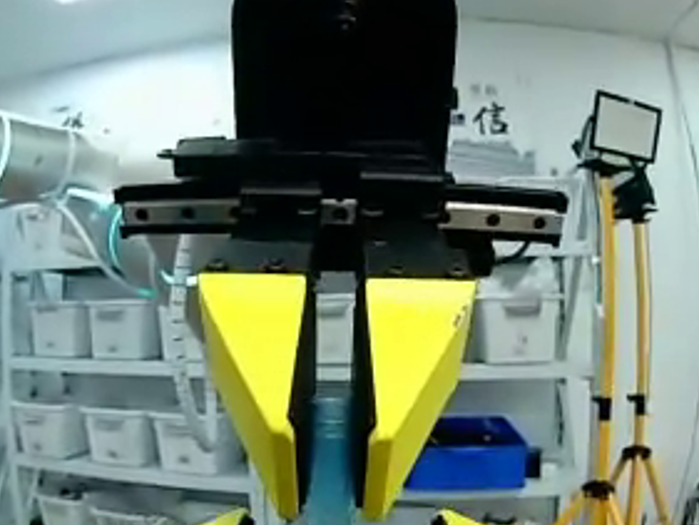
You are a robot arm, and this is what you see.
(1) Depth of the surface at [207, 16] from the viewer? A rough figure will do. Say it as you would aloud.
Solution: two hundred thirty-nine centimetres
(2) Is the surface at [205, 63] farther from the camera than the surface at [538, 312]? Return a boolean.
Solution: true
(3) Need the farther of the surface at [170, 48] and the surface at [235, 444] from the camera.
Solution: the surface at [170, 48]
